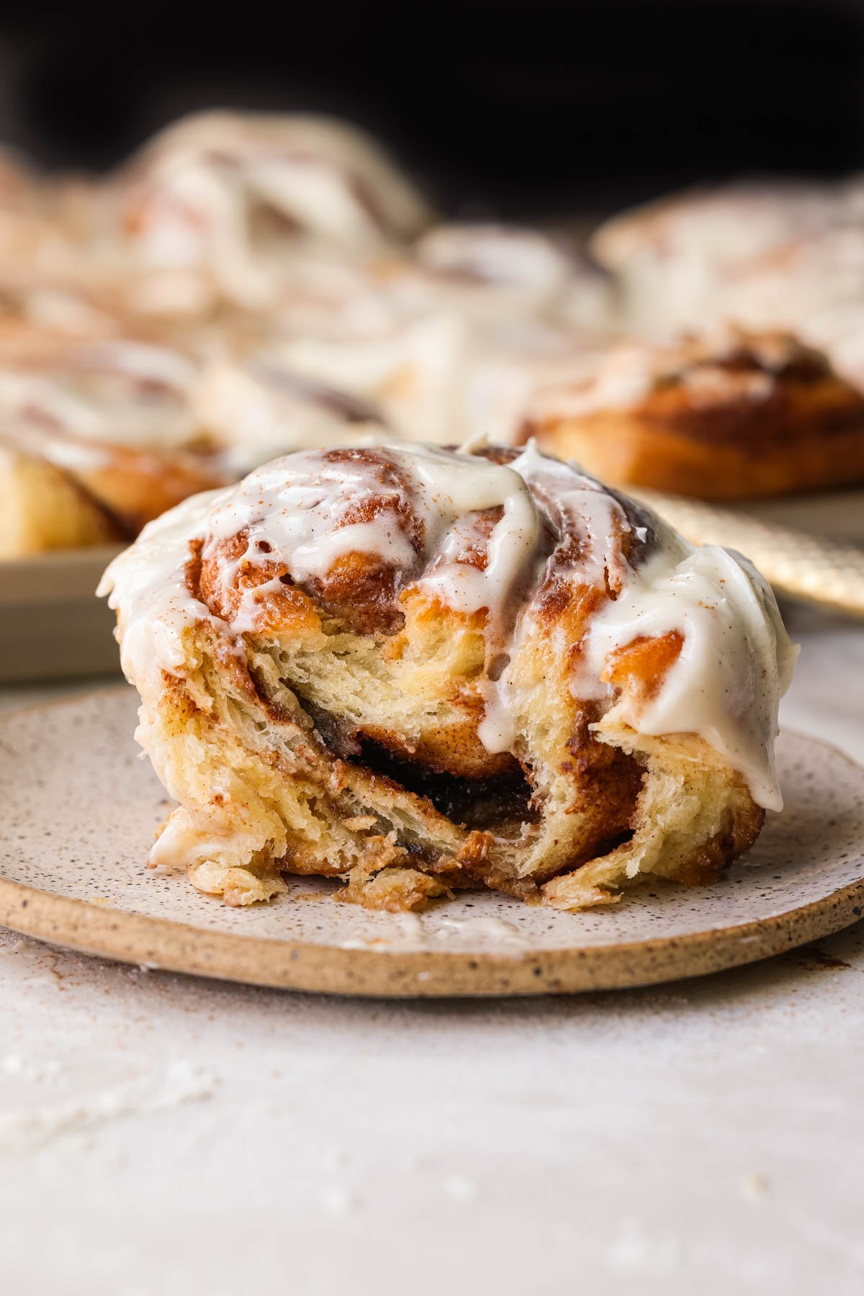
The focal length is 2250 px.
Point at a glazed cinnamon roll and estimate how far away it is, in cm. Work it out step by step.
Location: (448, 683)
Endpoints: (122, 647), (775, 714)
Size in the image = √((775 − 122)² + (714 − 647)²) = 656 px
Actual size ≈ 9.2 cm
Depth = focal length × actual size ÷ size in the image = 2250 × 9.2 ÷ 656 = 31.6 cm
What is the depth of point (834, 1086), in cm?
28.0
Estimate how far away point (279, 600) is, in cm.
31.2
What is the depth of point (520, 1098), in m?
0.274
